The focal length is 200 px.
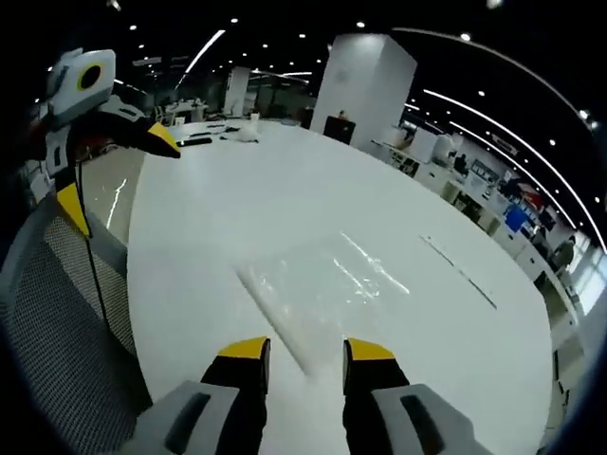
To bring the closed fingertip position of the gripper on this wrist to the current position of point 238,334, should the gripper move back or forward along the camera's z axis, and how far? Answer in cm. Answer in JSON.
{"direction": "forward", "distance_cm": 6.2}

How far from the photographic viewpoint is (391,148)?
2.130 m

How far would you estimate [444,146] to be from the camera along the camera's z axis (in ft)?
8.765

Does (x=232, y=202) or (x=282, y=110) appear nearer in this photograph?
(x=232, y=202)

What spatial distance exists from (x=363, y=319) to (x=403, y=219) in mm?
369

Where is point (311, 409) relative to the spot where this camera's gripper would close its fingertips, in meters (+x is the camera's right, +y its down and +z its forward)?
(-0.004, 0.103, 0.013)

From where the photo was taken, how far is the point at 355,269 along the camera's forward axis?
1.004 feet

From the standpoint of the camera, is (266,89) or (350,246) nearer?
(350,246)

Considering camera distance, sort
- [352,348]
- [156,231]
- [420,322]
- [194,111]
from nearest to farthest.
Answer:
1. [352,348]
2. [420,322]
3. [156,231]
4. [194,111]

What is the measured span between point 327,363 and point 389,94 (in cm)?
308.8

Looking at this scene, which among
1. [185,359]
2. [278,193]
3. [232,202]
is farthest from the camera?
[278,193]

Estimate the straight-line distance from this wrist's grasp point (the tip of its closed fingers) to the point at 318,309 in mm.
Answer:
112

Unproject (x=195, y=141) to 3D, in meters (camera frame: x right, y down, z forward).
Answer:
(-0.462, -0.429, 0.684)

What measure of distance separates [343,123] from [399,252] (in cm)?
239.7

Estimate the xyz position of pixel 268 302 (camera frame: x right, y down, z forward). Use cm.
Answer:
(-4.2, 7.3, 22.9)

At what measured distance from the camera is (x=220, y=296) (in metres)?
0.220

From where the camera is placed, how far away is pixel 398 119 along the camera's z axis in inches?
95.92

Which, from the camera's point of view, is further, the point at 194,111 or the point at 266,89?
the point at 266,89

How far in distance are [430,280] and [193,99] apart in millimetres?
5162

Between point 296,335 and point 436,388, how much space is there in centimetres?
20.1

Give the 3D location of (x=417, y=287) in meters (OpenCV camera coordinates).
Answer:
(0.197, 0.079, 0.302)

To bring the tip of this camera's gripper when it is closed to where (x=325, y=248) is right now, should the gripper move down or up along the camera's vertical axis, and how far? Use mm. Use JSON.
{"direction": "up", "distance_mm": 44}

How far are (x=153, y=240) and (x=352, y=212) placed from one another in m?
0.411

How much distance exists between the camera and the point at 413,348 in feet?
0.686

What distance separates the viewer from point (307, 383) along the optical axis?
163mm

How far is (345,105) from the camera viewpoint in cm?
220.5

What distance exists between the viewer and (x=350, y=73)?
6.316 feet
